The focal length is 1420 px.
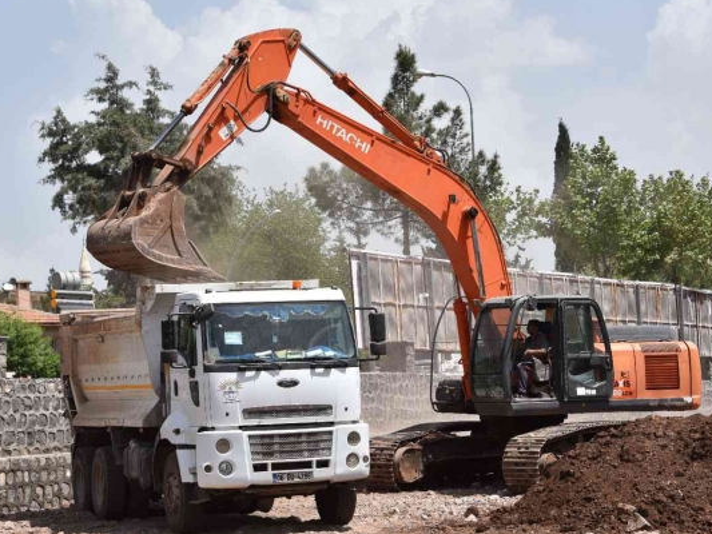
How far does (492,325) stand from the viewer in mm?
19295

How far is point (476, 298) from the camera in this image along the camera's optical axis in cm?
2043

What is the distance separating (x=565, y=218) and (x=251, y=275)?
23766 millimetres

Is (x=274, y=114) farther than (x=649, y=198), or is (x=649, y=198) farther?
(x=649, y=198)

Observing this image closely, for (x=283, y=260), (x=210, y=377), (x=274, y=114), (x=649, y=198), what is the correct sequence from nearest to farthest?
(x=210, y=377)
(x=274, y=114)
(x=649, y=198)
(x=283, y=260)

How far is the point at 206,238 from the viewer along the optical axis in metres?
65.7

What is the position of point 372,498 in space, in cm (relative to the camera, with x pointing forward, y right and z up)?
(1883, 21, -307)

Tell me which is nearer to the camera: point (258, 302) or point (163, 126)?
point (258, 302)

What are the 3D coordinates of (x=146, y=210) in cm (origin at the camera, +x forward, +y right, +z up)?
(1624, -241, 65)

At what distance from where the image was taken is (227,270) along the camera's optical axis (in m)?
68.8

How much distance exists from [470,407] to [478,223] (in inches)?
105

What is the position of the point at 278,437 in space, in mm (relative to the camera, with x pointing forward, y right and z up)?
(14596, -798, -1754)

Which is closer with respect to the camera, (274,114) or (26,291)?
(274,114)

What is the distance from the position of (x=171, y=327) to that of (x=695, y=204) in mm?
42261

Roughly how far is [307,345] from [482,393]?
5.11 meters

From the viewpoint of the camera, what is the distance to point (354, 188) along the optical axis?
64416 millimetres

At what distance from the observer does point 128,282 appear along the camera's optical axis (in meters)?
64.1

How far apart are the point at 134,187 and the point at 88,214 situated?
43304mm

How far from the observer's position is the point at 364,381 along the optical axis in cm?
2902

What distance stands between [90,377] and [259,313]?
3.91m

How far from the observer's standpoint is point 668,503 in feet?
48.0

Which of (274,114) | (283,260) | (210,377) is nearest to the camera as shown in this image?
(210,377)

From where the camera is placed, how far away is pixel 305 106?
19.4 metres
